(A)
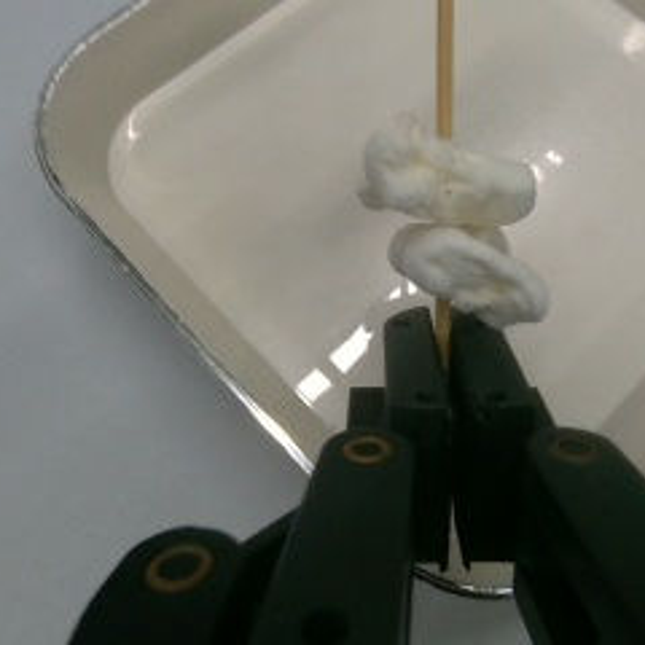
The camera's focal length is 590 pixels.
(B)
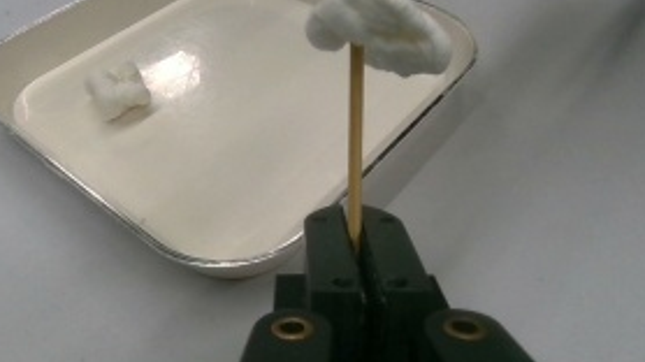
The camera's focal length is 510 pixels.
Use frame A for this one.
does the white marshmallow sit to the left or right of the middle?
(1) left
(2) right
(2) right
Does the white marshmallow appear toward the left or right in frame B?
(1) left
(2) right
(1) left
